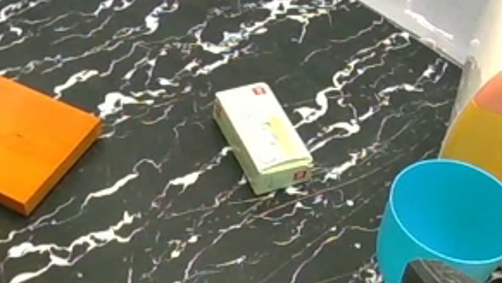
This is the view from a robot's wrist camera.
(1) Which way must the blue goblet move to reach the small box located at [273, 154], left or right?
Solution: left
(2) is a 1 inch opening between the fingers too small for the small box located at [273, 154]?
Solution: yes
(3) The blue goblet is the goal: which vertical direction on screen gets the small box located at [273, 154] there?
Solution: down
